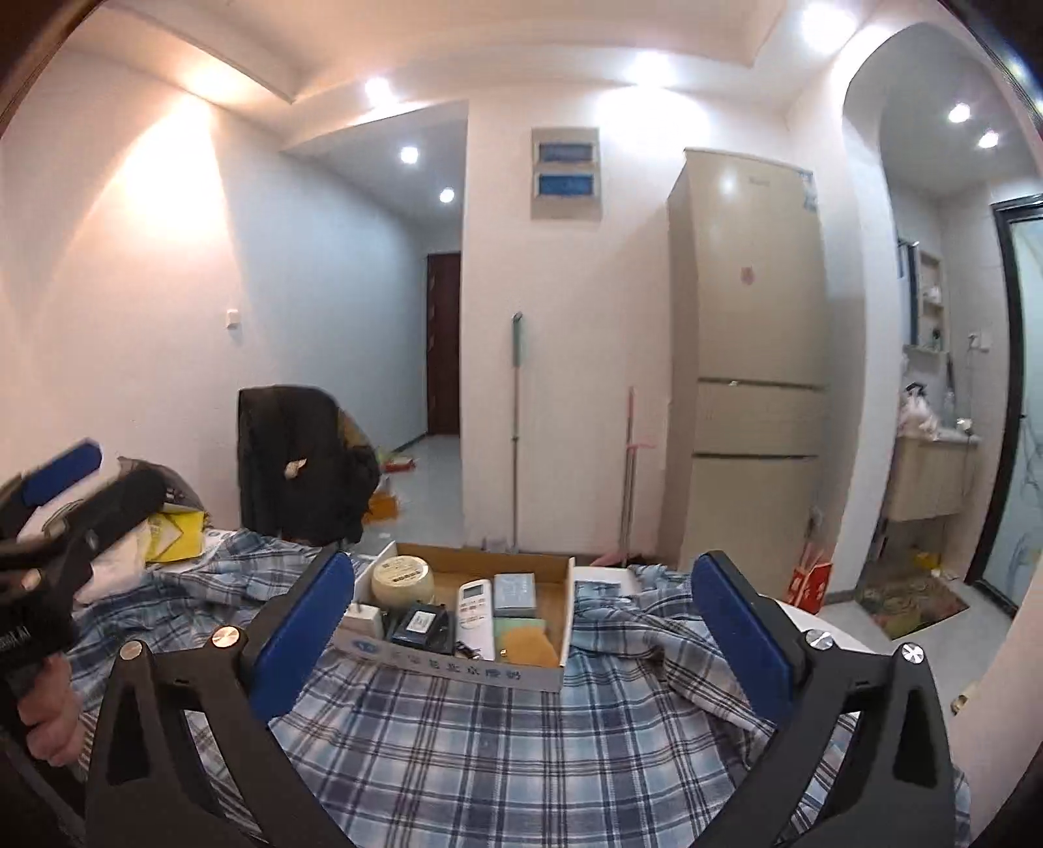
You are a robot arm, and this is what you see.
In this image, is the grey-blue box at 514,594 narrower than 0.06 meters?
Yep.

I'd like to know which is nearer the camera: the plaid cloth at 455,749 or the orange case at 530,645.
The plaid cloth.

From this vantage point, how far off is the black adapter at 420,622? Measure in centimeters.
35.6 centimeters.

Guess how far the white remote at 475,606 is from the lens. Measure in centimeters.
41.1 centimeters.

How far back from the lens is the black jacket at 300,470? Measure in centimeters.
142.9 centimeters.

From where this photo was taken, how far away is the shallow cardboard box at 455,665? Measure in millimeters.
316 millimeters.

